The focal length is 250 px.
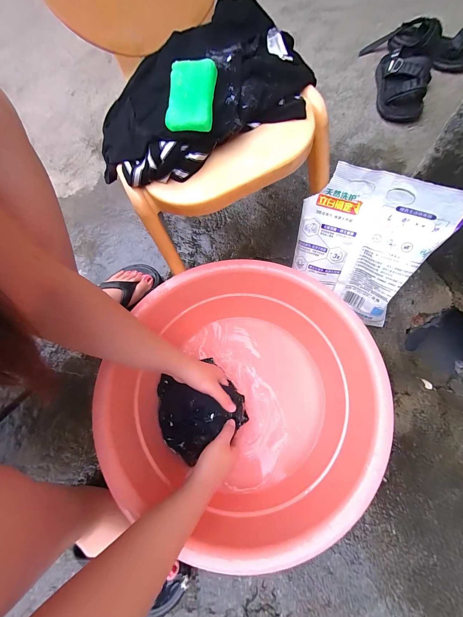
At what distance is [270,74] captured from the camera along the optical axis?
35.4 cm

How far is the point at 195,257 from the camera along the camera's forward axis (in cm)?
66.3

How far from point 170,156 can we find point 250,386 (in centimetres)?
42.9

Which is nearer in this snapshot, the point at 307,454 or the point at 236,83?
the point at 236,83

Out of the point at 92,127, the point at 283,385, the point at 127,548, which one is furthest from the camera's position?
the point at 92,127

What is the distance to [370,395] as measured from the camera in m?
0.381

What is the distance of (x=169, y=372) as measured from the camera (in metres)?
0.408

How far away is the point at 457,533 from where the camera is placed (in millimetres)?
391

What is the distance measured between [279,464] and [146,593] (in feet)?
0.909

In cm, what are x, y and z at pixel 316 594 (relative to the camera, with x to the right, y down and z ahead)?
(13.4, 45.1, 37.1)

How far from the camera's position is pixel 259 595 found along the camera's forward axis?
1.229ft

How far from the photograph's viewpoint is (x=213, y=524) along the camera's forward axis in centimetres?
34.4

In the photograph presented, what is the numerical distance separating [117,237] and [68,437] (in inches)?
19.22

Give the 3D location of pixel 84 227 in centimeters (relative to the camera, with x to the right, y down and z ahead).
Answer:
(-41.1, -22.6, 71.2)

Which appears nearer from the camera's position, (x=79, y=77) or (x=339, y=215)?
(x=339, y=215)

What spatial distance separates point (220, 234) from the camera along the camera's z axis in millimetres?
673

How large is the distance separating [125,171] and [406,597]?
0.776m

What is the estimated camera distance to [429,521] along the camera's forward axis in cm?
40.3

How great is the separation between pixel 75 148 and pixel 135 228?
0.394m

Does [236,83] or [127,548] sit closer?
[127,548]

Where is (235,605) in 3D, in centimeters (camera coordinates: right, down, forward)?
(0.7, 46.8, 37.1)

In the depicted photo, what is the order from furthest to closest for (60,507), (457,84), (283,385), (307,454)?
(457,84) > (283,385) > (307,454) > (60,507)

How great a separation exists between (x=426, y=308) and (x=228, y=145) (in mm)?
544
